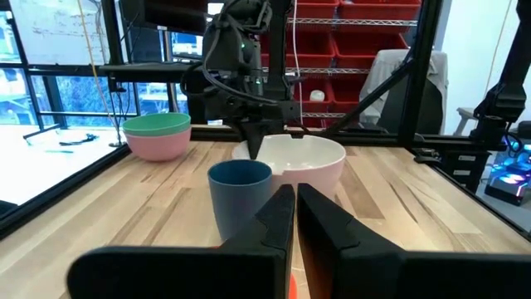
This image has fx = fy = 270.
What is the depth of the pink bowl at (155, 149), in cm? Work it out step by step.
True span ≈ 12.5 cm
Edge pixels: (131, 148), (188, 143)
Span in pixels = sqrt((188 - 131)^2 + (148 - 143)^2) = 57 px
Distance from the camera = focal length * true span / span in pixels = 270 * 12.5 / 57 = 59.2 cm
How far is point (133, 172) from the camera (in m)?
0.563
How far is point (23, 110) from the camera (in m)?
3.195
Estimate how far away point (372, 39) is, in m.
2.070
